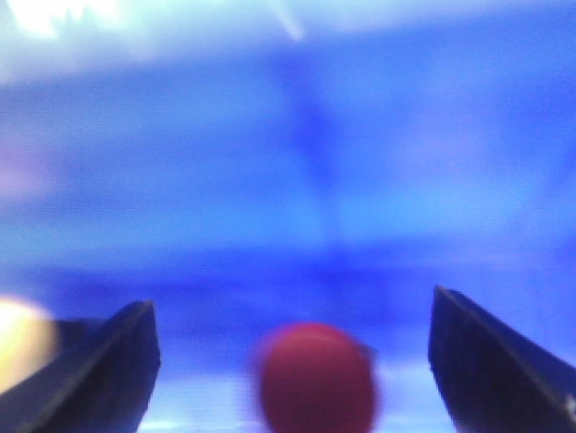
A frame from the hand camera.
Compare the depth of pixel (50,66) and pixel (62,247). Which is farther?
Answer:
pixel (62,247)
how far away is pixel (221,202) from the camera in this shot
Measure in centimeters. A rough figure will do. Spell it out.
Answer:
fifteen centimetres
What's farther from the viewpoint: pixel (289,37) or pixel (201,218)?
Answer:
pixel (201,218)
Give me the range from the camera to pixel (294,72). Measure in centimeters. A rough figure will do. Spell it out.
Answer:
twelve centimetres
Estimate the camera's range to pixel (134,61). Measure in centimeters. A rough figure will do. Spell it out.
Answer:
thirteen centimetres
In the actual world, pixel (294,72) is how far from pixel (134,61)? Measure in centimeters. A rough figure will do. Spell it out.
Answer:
five centimetres
